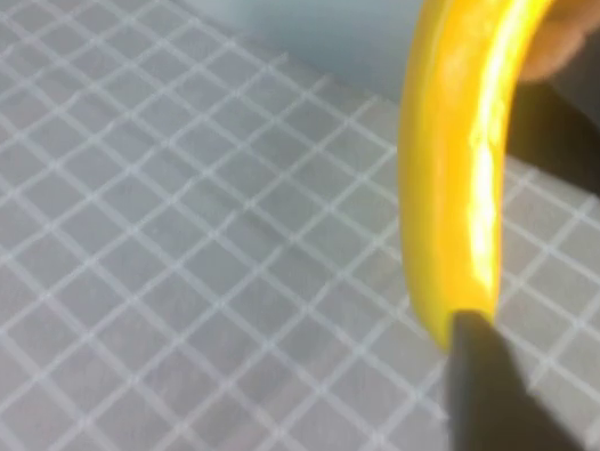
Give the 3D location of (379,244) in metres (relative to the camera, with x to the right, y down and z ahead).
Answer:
(0.059, 0.015, 0.512)

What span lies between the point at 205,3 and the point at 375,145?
27.0 centimetres

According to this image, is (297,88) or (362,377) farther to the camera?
(297,88)

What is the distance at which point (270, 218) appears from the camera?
0.524 m

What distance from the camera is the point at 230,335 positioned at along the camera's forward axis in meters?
0.469

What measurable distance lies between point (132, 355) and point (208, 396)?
5.9cm

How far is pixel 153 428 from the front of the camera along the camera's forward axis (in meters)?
0.439

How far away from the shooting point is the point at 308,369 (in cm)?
46.3

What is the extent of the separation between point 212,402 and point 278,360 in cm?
5.1

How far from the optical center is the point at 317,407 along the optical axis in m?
0.451

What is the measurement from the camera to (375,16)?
0.630 metres

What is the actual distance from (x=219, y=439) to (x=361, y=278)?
14.8 centimetres

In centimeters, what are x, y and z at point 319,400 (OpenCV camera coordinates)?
(1.3, 11.6, 45.4)

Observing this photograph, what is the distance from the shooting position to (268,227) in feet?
1.703

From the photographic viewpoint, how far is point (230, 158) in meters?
0.557

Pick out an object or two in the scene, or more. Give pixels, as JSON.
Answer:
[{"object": "banana", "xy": [453, 176]}]

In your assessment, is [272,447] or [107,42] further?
[107,42]
